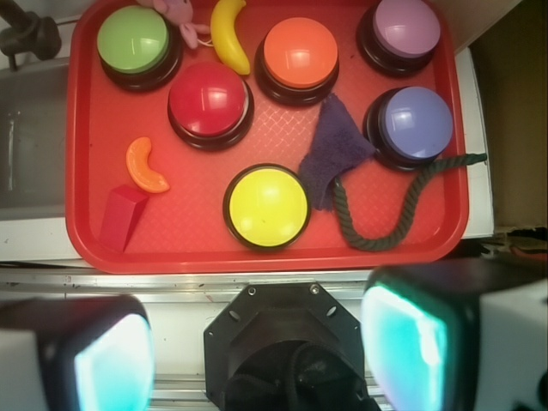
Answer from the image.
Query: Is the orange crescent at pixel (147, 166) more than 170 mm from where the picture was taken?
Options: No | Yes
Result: Yes
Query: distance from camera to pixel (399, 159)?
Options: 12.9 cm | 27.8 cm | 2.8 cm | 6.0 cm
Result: 27.8 cm
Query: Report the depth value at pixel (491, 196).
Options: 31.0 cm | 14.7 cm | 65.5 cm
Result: 31.0 cm
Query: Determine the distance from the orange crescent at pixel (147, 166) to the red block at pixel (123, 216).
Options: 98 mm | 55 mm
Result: 55 mm
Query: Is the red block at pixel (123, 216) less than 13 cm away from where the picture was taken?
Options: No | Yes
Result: No
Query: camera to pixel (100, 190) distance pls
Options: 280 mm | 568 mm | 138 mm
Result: 280 mm
